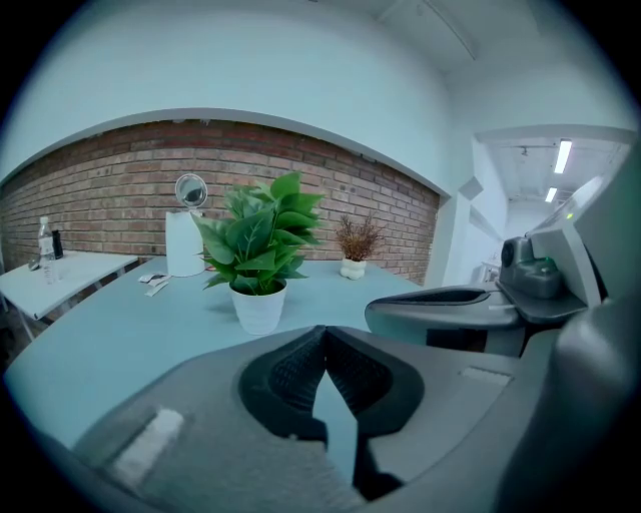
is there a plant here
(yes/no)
yes
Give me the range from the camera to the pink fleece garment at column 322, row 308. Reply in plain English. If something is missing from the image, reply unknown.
unknown
